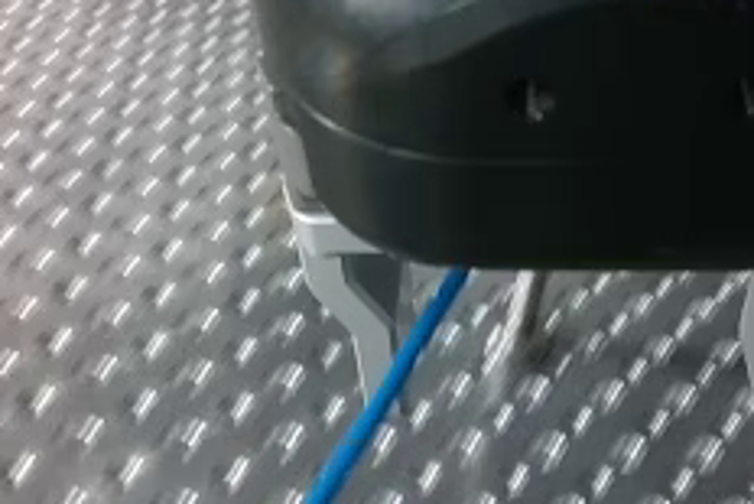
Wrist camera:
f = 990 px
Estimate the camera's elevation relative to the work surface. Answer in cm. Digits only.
14.9
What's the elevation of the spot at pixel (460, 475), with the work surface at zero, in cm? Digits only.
0.0
